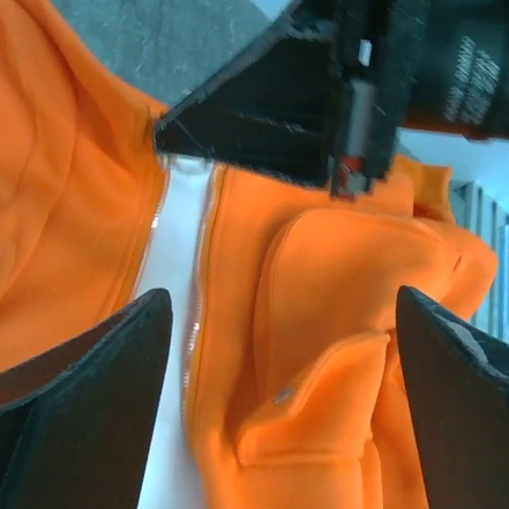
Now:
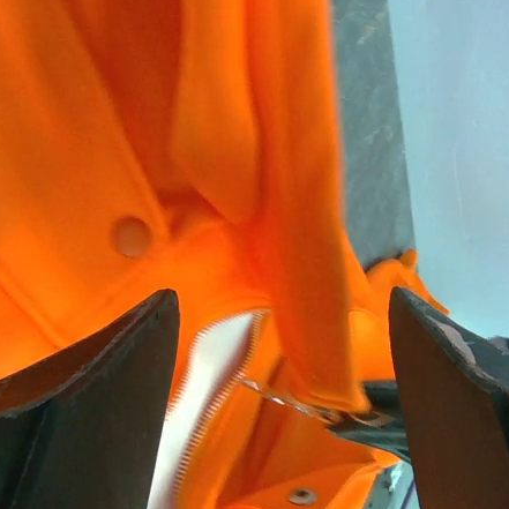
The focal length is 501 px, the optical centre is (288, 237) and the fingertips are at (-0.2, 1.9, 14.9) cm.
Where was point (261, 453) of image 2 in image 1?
[259, 372]
